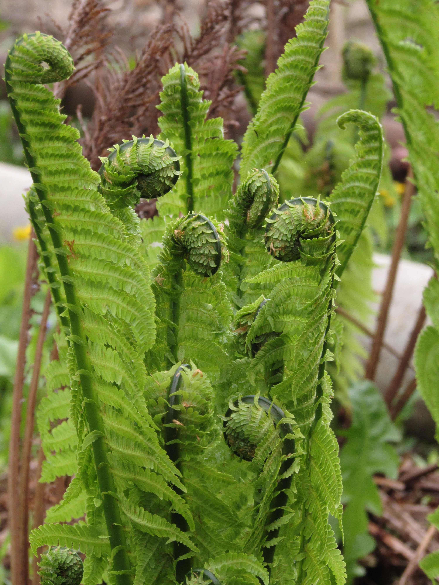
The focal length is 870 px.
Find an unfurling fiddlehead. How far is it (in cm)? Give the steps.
Location: (260, 450)
Endpoints: (252, 395), (270, 566)
Apparent size = √((270 - 252)² + (566 - 395)²) = 172 px
Physical size ≈ 6.8 cm
Depth = focal length · physical size / apparent size = 870 · 6.8 / 172 = 34.4 cm
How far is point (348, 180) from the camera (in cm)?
40.2
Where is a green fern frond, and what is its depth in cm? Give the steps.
Location: (357, 182)
Endpoints: (338, 276), (369, 115)
Apparent size = √((369 - 338)² + (276 - 115)²) = 164 px
Physical size ≈ 7.6 cm
Depth = focal length · physical size / apparent size = 870 · 7.6 / 164 = 40.3 cm
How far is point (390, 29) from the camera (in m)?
0.374
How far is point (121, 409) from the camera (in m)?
0.344
